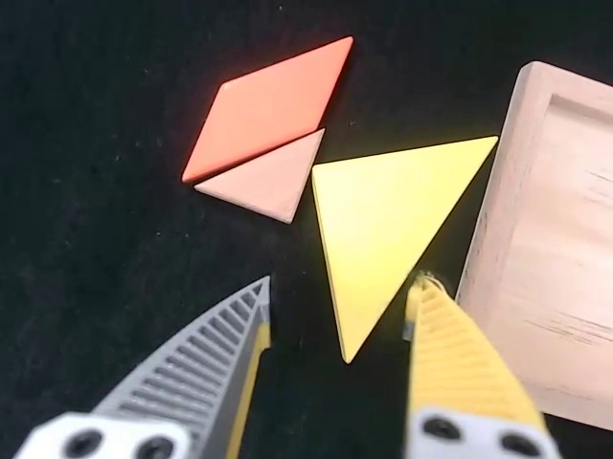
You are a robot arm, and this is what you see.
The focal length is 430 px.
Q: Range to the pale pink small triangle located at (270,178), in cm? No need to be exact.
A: 14
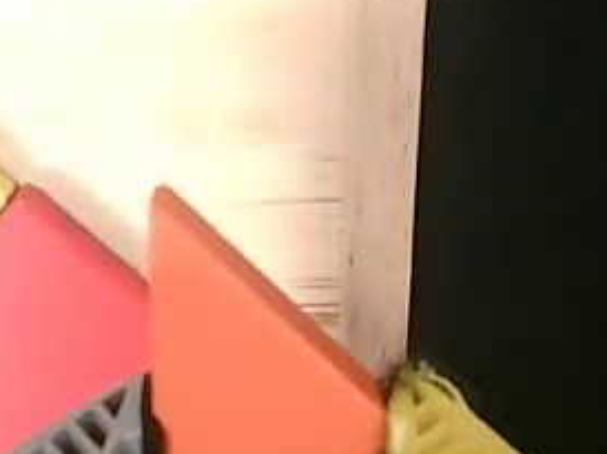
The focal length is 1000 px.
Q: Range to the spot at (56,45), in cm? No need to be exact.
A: 14
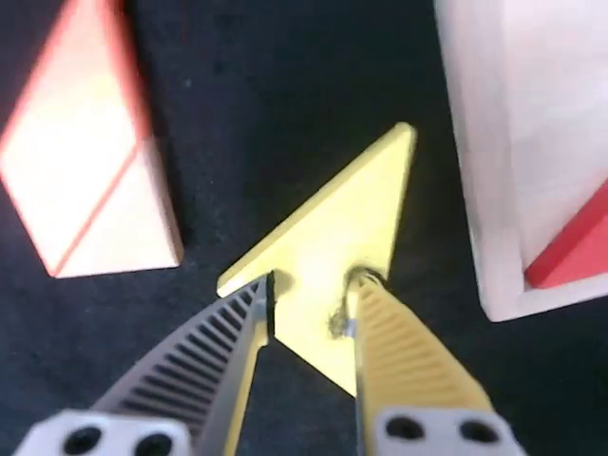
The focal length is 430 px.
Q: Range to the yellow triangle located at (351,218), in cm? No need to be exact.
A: 11
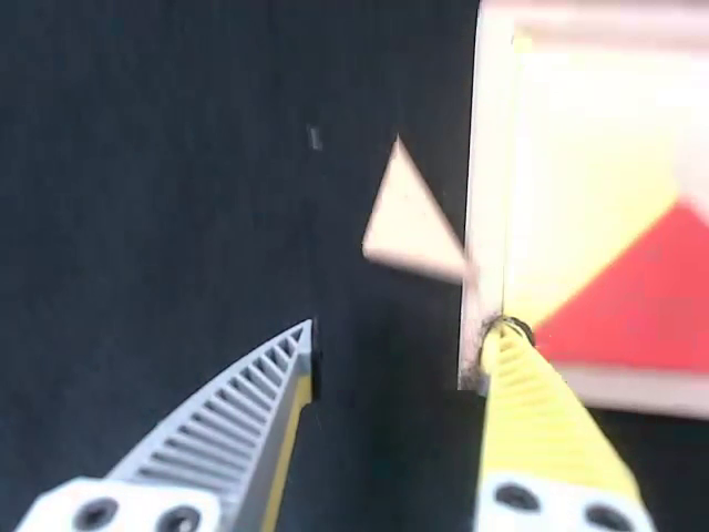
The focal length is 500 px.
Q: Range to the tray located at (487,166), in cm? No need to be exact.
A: 15
